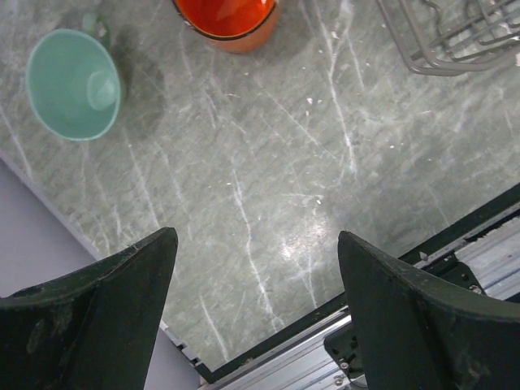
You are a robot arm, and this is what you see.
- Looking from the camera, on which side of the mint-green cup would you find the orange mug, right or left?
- right
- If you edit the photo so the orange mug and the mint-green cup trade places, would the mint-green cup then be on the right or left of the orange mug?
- right
